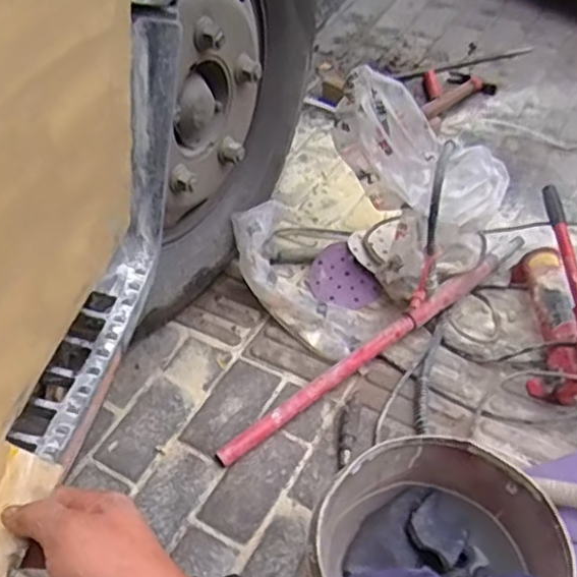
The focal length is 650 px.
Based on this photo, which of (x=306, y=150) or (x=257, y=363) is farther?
(x=306, y=150)

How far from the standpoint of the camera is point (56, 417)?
1.720 feet

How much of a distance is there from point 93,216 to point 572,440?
0.812 meters

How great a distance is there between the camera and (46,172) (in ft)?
1.507

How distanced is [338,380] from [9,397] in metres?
0.658

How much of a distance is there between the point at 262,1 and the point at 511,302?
66.3 cm

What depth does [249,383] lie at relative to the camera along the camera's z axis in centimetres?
109.4

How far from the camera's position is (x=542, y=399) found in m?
1.048

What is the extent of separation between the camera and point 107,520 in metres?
0.367

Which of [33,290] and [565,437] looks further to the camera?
[565,437]

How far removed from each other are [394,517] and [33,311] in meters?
0.481

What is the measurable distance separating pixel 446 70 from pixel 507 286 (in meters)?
0.765

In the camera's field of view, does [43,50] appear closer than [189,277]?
Yes

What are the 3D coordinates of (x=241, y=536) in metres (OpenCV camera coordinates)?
(-0.068, 0.360, 0.899)

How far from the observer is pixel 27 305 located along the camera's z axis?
46.9 cm

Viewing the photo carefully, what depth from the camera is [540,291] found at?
1.138 metres

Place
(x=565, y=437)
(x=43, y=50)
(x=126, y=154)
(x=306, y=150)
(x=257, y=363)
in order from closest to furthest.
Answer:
(x=43, y=50)
(x=126, y=154)
(x=565, y=437)
(x=257, y=363)
(x=306, y=150)

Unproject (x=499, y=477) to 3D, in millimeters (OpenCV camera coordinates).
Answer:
(235, 214, 724)

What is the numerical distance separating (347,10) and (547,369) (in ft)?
4.571

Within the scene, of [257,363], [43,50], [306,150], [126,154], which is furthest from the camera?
[306,150]

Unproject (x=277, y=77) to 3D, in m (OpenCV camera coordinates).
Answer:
(-0.023, -0.351, 1.163)

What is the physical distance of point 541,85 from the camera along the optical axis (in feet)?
5.706

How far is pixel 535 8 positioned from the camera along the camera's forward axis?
2.067 meters
